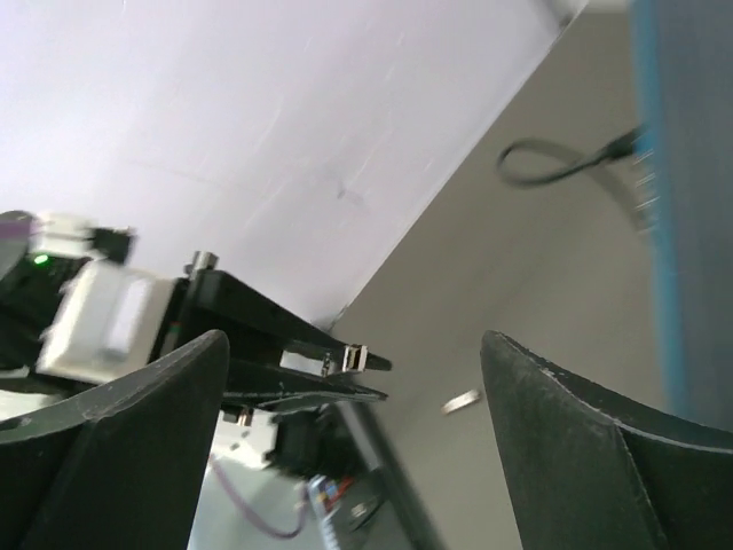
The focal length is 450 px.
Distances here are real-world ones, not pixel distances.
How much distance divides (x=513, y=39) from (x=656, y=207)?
2.317ft

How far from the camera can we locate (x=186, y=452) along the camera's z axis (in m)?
0.112

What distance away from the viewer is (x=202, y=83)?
64.1 cm

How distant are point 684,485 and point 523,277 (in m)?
0.559

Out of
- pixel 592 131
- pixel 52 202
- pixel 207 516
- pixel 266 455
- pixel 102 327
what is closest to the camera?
pixel 102 327

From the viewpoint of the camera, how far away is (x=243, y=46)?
25.05 inches

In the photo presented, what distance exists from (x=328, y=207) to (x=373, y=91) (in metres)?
0.213

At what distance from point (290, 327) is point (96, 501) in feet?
0.603

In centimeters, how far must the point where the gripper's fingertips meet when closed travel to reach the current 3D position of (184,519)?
6.9

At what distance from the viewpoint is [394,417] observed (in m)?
0.654

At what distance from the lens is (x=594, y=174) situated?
574mm

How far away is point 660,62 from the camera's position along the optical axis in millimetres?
223

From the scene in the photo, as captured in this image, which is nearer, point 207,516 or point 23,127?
point 23,127

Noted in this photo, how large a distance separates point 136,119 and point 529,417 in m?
0.694

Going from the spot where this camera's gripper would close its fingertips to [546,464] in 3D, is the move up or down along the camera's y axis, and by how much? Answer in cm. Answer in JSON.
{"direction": "down", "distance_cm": 2.0}

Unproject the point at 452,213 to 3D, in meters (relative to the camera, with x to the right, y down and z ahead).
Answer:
(0.143, -0.108, 0.744)

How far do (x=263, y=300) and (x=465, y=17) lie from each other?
2.234 feet

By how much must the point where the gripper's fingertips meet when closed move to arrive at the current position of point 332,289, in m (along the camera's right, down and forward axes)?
(-0.064, 0.001, 0.756)

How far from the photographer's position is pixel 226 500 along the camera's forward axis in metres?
0.866

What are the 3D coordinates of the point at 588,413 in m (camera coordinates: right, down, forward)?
(0.041, 0.025, 0.083)

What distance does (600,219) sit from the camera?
0.543 metres

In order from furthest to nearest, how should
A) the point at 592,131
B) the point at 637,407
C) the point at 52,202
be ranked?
the point at 52,202
the point at 592,131
the point at 637,407

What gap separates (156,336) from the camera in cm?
21.8

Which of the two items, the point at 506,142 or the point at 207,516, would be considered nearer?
the point at 506,142

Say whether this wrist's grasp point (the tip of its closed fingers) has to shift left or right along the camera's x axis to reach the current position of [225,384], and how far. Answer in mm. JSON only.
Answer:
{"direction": "left", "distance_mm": 42}

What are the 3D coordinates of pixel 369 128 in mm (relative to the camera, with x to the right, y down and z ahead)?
(5, -255, 764)

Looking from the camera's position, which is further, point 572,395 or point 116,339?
point 116,339
